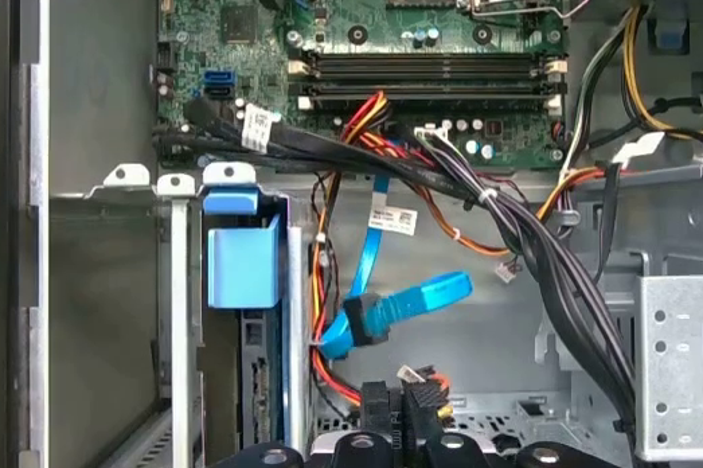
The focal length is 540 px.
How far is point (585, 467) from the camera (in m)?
0.105
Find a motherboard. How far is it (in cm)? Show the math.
Location: (320, 20)
Opposite edges: (159, 21), (562, 21)
Apparent span = 562 - 159 = 403 px
True span ~ 24.2 cm
Distance from the camera = focal length * true span / apparent span = 540 * 24.2 / 403 = 32.4 cm
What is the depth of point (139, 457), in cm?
23.1
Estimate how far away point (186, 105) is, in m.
0.279
